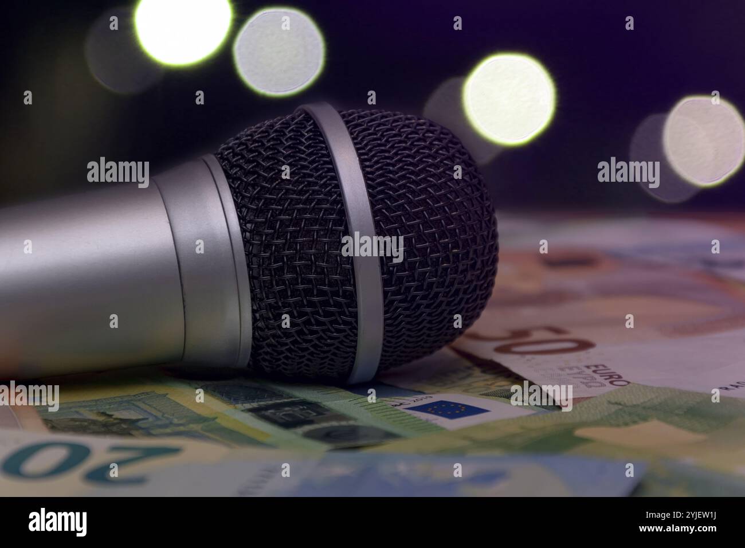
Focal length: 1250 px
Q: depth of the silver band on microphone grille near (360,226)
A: 22.8 cm.
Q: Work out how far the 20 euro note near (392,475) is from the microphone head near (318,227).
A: 5.2 cm.
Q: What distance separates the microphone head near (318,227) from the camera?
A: 23.1 cm.
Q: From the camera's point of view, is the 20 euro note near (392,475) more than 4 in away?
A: Yes.
